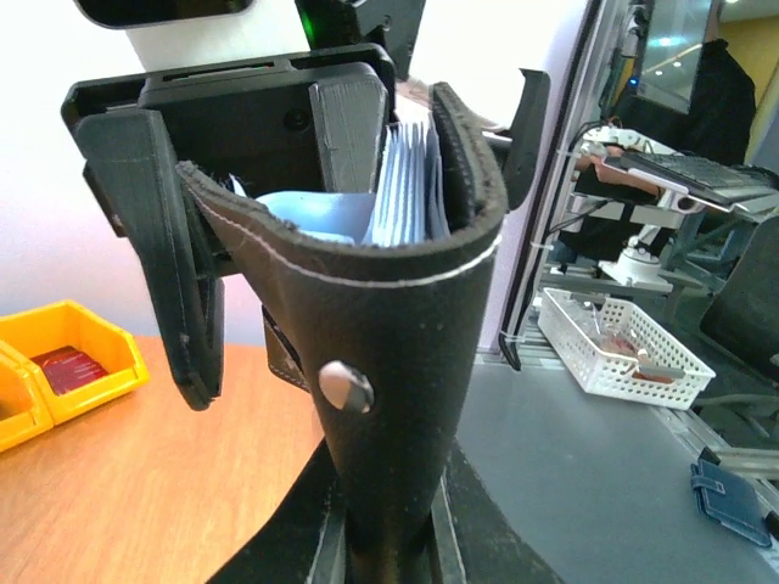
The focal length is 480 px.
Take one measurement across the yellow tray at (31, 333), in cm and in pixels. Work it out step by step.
Real size ≈ 11.8 cm
Edge pixels: (28, 371), (121, 329)
Size in pixels = √((121 - 28)² + (371 - 329)²) = 102 px
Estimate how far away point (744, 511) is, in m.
0.592
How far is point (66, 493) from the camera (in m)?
0.481
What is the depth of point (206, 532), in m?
0.469
